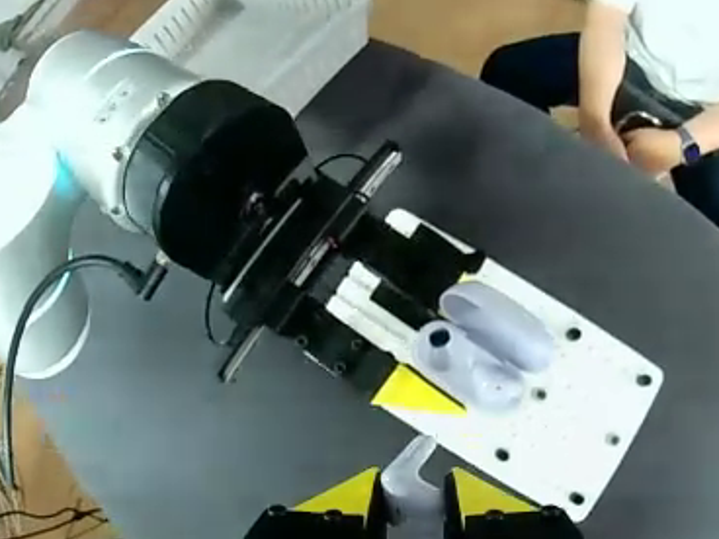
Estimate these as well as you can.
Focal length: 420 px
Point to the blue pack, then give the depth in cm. No blue pack visible
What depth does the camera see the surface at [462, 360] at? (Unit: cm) 15.1 cm
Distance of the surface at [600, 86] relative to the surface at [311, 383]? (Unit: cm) 66.9 cm
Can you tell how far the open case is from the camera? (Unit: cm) 14.7 cm
